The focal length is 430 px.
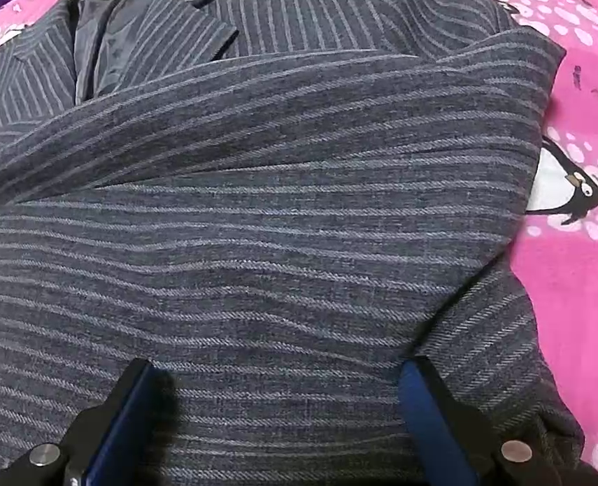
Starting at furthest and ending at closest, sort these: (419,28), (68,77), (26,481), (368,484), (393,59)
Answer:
(68,77), (419,28), (393,59), (368,484), (26,481)

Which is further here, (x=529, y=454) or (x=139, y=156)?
(x=139, y=156)

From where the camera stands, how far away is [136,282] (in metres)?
0.127

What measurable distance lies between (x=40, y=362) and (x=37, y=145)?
0.091 metres

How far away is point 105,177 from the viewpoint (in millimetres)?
154

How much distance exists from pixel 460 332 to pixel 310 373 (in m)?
0.042

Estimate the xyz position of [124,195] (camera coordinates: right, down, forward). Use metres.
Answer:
(-0.064, -0.018, 0.149)

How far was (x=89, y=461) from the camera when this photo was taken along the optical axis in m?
0.065

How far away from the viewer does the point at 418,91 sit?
0.442 feet

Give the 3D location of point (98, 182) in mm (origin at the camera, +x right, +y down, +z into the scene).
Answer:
(-78, -24, 156)

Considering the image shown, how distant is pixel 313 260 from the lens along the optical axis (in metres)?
0.122

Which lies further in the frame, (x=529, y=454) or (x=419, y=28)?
(x=419, y=28)

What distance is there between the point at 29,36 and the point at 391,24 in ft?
0.895

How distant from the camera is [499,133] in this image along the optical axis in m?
0.132

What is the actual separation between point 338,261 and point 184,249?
48 millimetres

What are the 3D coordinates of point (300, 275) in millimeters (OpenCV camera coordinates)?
(0, 9, 119)

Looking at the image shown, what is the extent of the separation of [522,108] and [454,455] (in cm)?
12.0

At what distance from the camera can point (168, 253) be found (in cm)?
13.1

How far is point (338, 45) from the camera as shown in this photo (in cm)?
18.6

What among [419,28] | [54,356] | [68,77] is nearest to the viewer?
[54,356]

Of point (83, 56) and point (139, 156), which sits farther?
point (83, 56)

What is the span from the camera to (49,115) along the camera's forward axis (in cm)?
22.5

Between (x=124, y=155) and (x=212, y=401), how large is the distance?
9.3cm
